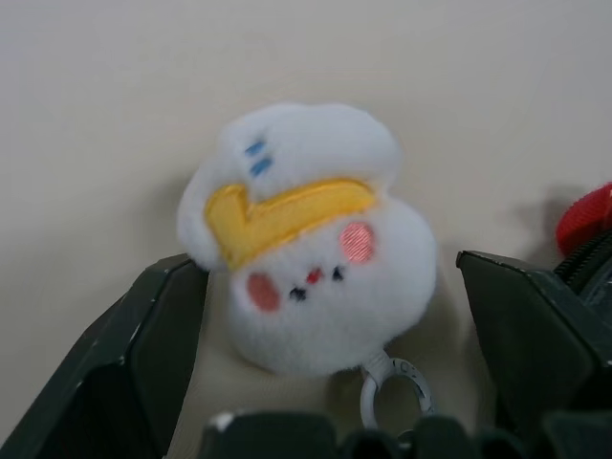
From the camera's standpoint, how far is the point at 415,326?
0.344ft

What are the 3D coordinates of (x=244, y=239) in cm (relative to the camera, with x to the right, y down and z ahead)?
(-1.4, 0.2, 8.7)

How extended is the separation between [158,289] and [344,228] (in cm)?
4.2

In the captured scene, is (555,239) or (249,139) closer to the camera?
(249,139)

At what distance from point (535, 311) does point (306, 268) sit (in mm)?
46

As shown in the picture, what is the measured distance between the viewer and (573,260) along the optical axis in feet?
0.328

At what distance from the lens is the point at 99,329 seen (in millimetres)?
64

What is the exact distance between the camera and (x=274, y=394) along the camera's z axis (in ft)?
0.319

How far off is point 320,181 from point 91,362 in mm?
59

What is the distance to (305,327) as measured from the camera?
8.5cm

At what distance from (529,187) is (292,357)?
10.4 cm

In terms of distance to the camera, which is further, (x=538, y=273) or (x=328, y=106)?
(x=328, y=106)

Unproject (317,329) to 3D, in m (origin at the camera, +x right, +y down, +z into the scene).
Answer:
(0.003, 0.022, 0.085)

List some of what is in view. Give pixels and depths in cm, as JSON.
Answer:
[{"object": "white plush charm", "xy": [306, 239], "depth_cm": 8.5}]

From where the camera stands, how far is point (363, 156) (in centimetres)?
9.4

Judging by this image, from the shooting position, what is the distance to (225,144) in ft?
0.313

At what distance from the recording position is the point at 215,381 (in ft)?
0.319
